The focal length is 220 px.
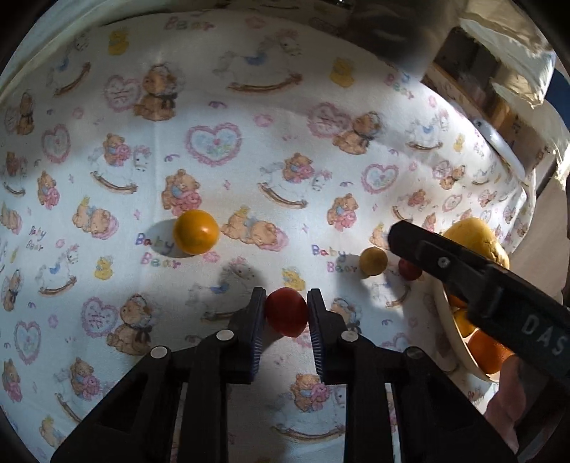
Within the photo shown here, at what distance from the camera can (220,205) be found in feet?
0.51

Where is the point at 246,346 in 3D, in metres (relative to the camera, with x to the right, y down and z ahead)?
(-0.014, 0.039, 0.071)

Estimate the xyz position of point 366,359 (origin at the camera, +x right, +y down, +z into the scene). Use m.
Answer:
(0.027, 0.040, 0.060)

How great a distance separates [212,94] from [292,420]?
0.606 ft

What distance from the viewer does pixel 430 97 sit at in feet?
0.36

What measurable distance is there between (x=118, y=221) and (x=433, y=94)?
257mm

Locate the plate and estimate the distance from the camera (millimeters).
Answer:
(445, 328), 133 millimeters

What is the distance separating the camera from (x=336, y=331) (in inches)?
3.12

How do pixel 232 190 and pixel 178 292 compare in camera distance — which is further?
pixel 232 190

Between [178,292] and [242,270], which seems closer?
[178,292]

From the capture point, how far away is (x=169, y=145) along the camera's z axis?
0.386ft

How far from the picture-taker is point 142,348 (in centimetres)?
9.0

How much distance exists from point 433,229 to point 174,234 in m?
0.28

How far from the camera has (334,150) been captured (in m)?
0.14

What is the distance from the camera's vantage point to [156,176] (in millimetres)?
130

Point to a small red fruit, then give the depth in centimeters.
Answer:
(287, 316), 10.5 centimeters

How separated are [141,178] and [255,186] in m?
0.09

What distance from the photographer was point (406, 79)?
0.330 ft

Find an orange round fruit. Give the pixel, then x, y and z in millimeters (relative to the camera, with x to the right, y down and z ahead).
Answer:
(195, 232), at (-53, -3, 124)

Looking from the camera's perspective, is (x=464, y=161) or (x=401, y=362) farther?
(x=464, y=161)
